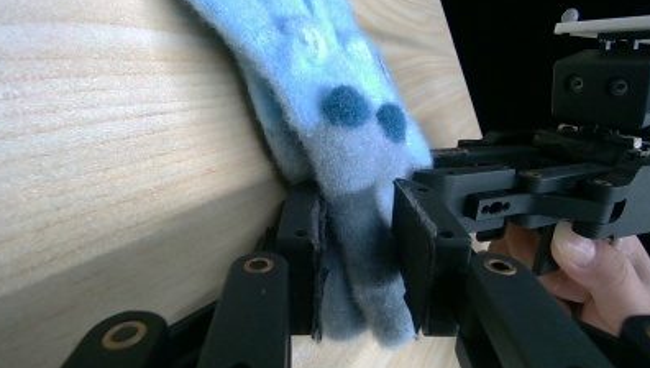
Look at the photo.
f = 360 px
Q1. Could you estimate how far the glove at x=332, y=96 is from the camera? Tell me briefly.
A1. The depth is 8.7 cm.

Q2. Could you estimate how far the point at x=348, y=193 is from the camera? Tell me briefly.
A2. The depth is 8.9 cm.

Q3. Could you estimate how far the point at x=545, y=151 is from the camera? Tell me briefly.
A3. The depth is 17.5 cm.

